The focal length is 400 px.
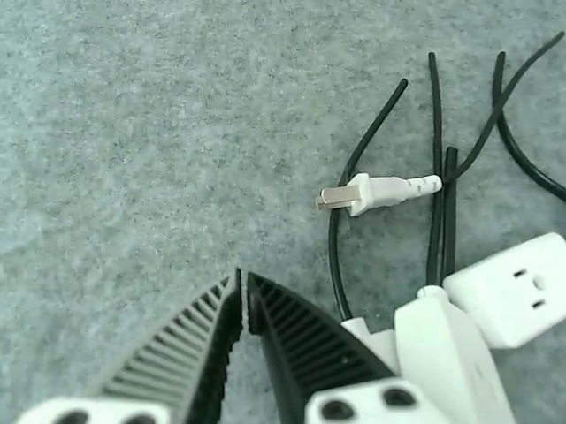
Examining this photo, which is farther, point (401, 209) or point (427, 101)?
point (427, 101)

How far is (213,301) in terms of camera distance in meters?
0.11

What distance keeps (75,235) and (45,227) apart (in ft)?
0.05

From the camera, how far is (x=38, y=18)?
0.24 meters

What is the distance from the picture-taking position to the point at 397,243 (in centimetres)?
18.0

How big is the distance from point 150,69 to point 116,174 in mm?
66

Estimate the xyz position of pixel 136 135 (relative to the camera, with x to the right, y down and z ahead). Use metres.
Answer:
(-0.074, -0.039, 0.205)

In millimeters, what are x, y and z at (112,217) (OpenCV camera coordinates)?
(-79, 2, 187)

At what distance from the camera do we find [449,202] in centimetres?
18.4

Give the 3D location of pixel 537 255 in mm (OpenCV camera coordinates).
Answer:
(96, 16, 151)

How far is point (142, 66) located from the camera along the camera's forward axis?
22.2 cm

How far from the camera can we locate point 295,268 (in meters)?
0.18

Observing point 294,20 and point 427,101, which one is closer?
point 427,101

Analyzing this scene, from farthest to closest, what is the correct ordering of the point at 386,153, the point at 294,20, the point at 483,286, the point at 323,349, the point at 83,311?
the point at 294,20, the point at 386,153, the point at 83,311, the point at 483,286, the point at 323,349

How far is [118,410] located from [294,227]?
122 mm

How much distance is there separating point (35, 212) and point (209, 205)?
3.20 inches

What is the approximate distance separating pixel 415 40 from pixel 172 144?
0.486ft

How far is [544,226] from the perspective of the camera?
18.3 cm

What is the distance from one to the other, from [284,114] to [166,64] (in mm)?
73

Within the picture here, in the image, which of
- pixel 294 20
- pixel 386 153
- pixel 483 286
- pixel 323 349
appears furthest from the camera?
pixel 294 20

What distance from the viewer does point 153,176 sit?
196 millimetres

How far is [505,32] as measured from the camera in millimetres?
230

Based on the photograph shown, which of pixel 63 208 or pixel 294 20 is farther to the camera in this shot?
pixel 294 20
